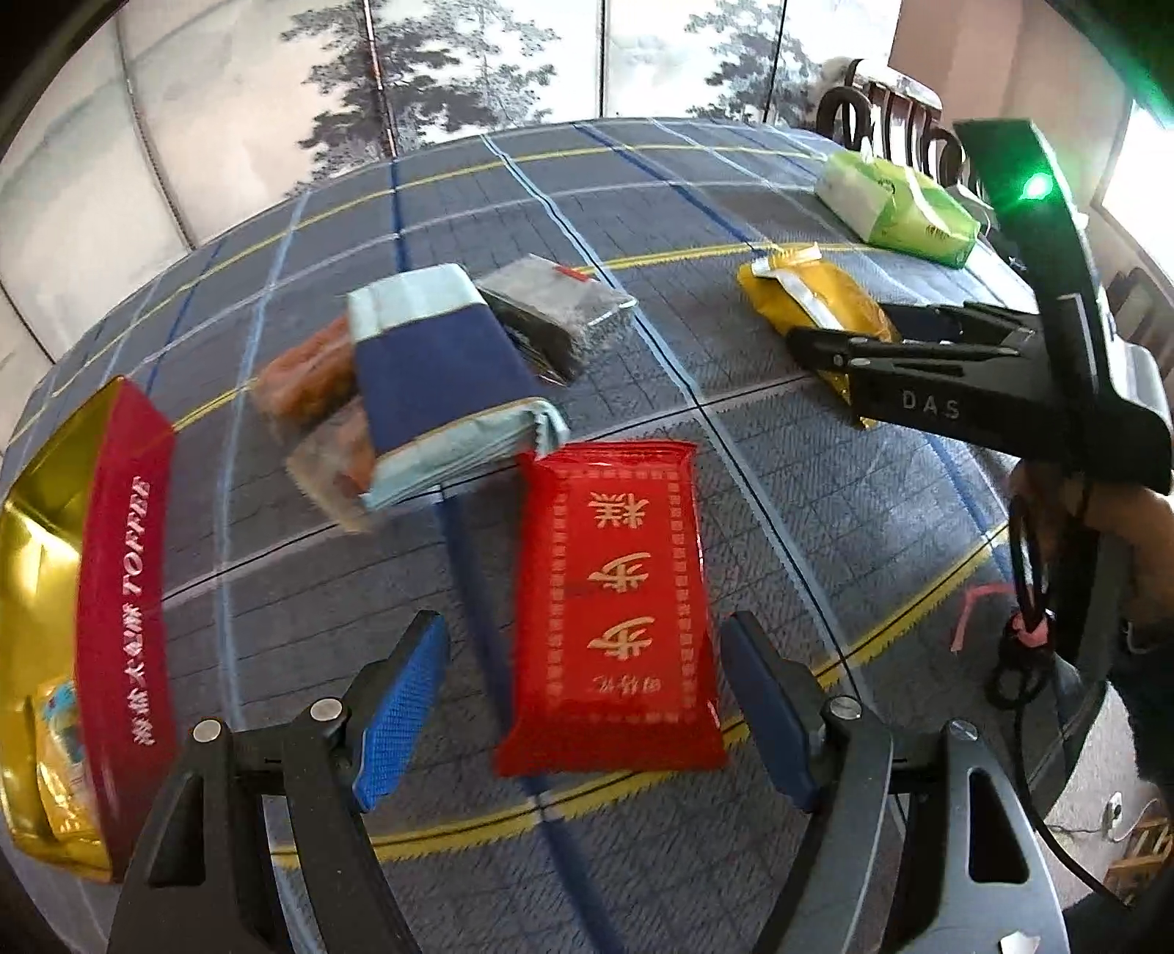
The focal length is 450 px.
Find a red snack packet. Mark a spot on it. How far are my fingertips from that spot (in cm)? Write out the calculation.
Where the fingertips would meet: pixel (584, 616), depth ~ 13.1 cm
Red snack packet: pixel (613, 654), depth ~ 11.4 cm
Ahead = object depth - fingertip depth = 11.4 - 13.1 = -1.7 cm
Right of the fingertips ~ 0.8 cm
Down from the fingertips ~ 0.6 cm
Distance = sqrt(ahead**2 + right**2 + down**2) = sqrt((-1.7)**2 + 0.8**2 + 0.6**2) = 2.0 cm
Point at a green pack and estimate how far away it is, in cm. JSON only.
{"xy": [894, 207], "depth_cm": 22.5}
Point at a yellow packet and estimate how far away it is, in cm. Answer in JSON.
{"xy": [797, 289], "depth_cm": 18.1}
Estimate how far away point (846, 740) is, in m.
0.061
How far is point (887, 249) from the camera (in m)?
0.261
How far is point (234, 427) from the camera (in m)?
0.170
